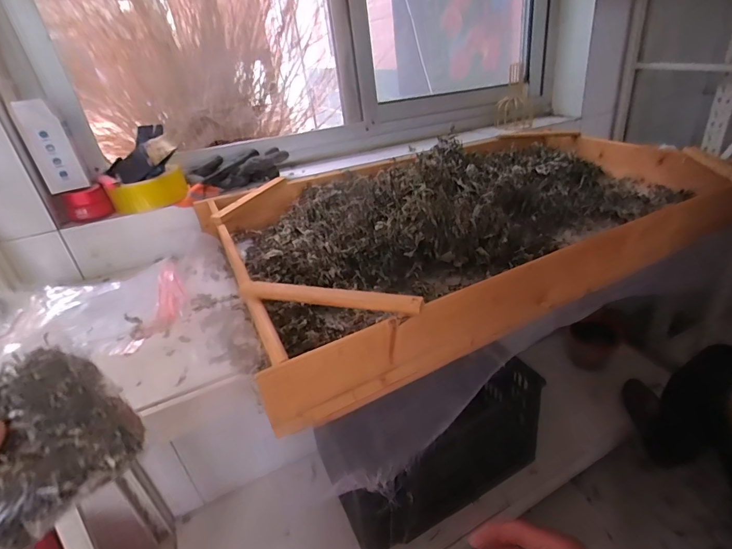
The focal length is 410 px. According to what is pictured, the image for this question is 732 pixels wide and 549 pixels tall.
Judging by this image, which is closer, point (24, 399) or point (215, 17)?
point (24, 399)

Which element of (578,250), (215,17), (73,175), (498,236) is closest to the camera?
(578,250)

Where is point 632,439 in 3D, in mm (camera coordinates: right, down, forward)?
(882, 546, 1270)

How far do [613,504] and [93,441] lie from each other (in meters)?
1.27

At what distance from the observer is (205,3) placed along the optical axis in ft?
3.12

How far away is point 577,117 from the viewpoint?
112.7cm

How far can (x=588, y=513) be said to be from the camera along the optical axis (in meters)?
1.06

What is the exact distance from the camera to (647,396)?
1.15m

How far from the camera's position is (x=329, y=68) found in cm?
104.7

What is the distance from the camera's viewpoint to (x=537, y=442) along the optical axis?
102.6 centimetres

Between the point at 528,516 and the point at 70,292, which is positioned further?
the point at 528,516

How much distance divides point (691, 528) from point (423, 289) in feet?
3.89

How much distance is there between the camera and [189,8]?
94.8 cm

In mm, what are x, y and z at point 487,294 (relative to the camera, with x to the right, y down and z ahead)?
(135, 22, 439)

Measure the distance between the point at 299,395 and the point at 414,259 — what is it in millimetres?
308

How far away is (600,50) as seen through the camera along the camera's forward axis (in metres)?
1.15

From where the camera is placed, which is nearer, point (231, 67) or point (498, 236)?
point (498, 236)

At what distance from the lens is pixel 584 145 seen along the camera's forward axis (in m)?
0.96

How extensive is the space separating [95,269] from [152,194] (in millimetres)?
160

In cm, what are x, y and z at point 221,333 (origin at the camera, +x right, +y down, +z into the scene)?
(-18.0, 7.6, 55.0)

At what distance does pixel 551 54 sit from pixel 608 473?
1.23m

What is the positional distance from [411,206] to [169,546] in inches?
39.26

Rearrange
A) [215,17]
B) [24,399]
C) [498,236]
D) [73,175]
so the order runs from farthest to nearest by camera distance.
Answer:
[215,17]
[73,175]
[498,236]
[24,399]
